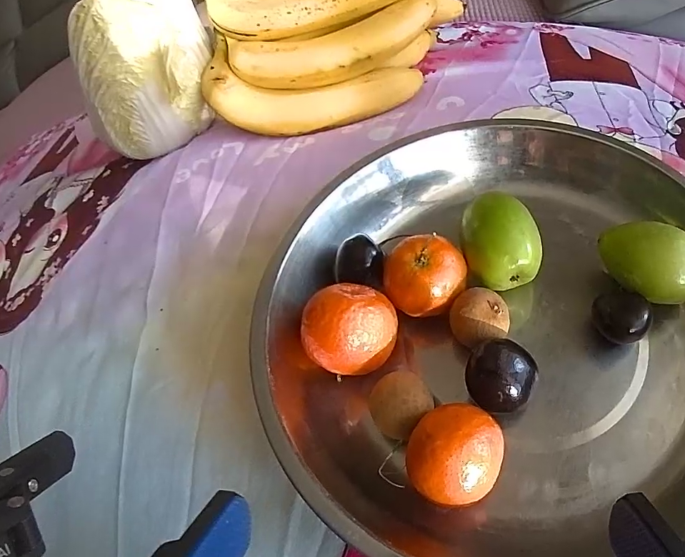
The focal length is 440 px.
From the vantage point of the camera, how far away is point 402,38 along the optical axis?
286 millimetres

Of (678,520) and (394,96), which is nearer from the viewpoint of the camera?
(678,520)

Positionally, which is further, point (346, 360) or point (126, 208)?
point (126, 208)

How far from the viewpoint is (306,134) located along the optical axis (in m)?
0.318

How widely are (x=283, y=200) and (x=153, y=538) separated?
19.9cm

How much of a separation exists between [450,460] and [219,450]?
10.6 centimetres

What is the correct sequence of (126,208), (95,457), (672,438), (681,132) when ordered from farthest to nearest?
(126,208)
(681,132)
(95,457)
(672,438)

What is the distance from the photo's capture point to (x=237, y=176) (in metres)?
0.298

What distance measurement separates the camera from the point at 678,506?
0.108 metres

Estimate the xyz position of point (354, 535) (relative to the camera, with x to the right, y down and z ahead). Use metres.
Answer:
(0.001, 0.079, 0.119)

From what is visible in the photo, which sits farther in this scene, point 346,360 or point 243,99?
point 243,99

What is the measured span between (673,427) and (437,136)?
0.609ft

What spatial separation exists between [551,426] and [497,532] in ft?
0.158

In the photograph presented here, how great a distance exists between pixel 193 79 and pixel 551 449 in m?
0.304

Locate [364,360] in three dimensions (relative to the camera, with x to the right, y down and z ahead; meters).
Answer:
(0.008, 0.032, 0.168)

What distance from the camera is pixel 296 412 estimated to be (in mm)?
162

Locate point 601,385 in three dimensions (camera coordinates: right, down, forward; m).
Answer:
(0.107, 0.042, 0.155)

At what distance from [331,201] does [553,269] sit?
113 millimetres

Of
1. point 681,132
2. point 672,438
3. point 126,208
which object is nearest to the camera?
point 672,438

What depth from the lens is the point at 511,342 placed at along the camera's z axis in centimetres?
15.7

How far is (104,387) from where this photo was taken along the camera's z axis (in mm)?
222

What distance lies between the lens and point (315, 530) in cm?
14.7

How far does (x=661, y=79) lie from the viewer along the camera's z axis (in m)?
0.283
